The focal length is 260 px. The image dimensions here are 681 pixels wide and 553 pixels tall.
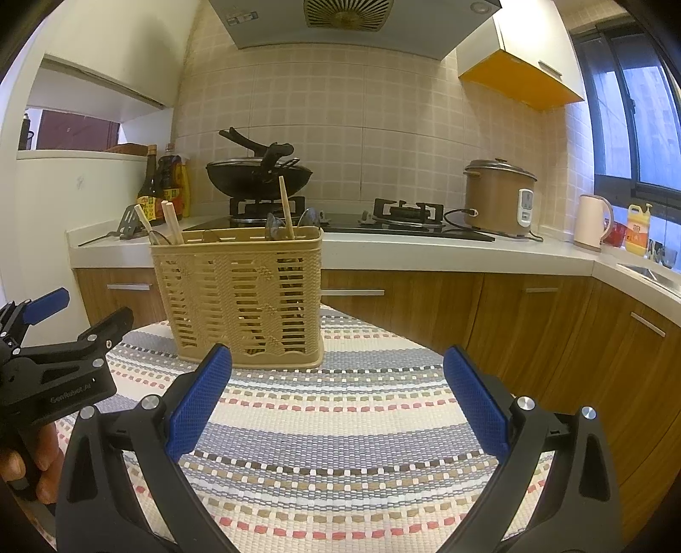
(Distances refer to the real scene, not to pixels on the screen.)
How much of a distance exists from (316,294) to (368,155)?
0.858 meters

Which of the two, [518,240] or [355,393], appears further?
[518,240]

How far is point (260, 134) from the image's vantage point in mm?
890

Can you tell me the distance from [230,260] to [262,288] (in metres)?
0.041

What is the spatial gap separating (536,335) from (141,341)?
35.27 inches

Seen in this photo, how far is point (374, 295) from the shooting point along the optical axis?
0.489 m

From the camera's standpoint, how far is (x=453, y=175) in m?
0.984

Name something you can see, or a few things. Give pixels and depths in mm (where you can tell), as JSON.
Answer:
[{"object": "yellow bottle", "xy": [637, 223]}, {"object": "cream kettle", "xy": [591, 221]}, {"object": "brown rice cooker", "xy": [500, 196], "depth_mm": 701}, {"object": "striped woven cloth", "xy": [340, 426], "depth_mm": 209}, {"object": "gas stove", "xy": [340, 221]}]

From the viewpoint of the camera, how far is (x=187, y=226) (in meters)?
0.635

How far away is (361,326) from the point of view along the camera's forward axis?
373 millimetres

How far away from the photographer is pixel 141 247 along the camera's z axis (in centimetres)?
41.3

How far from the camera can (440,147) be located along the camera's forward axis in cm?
94.5

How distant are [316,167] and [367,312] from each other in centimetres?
68.1

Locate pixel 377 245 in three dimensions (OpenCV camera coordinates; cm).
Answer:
(6.7, -5.5, 44.6)

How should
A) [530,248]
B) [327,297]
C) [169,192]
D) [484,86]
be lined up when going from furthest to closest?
[484,86], [169,192], [530,248], [327,297]

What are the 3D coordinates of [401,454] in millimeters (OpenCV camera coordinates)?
(51, 147, 176)

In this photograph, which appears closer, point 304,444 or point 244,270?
point 304,444

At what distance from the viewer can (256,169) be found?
56.1 cm
